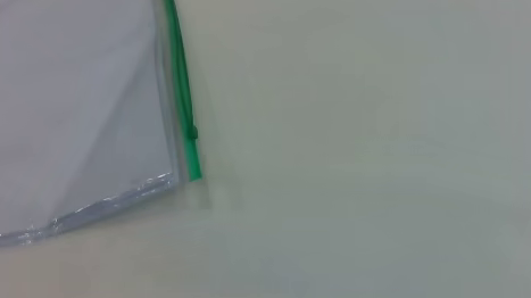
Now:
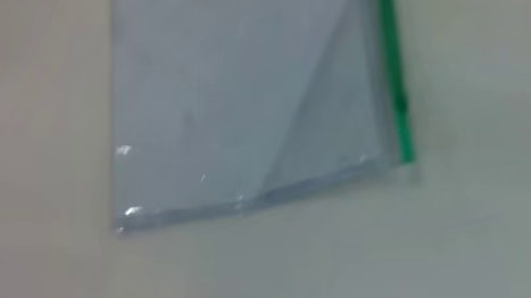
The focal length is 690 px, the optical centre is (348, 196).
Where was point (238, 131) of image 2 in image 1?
[29, 162]
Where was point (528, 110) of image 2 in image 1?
[300, 137]
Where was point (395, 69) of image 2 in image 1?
[184, 107]
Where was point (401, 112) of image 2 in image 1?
[192, 139]
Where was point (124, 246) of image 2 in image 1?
out of view
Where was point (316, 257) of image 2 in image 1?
[110, 268]
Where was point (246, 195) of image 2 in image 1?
[36, 218]
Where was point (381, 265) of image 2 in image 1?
[174, 270]
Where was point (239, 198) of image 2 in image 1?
[29, 221]
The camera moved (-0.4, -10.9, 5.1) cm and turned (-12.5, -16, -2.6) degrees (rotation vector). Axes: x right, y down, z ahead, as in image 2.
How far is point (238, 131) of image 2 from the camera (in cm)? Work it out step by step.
Same point in image 1: (29, 162)
Lens distortion: small
With the camera's turn undone = (29, 162) rotated by (12.5, 16, 2.6) degrees = (240, 6)
Parallax in y = 6 − 131 = -125 px
Pixels from centre = 6 − 196 = -190 px
Depth = (focal length × move down − pixels from centre × move ahead) / parallax = (690 × (-10.9) − (-190) × 5.1) / (-125) = (-7521 − (-969)) / (-125) = -6552 / (-125) = 52.4 cm
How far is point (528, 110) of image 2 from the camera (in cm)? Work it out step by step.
Same point in image 1: (300, 137)
Lens distortion: small
With the camera's turn undone = (300, 137) rotated by (12.5, 16, 2.6) degrees = (504, -22)
Parallax in y = -22 − 110 = -132 px
Pixels from centre = -22 − 196 = -218 px
Depth = (focal length × move down − pixels from centre × move ahead) / parallax = (690 × (-10.9) − (-218) × 5.1) / (-132) = (-7521 − (-1111.8)) / (-132) = -6409.2 / (-132) = 48.6 cm
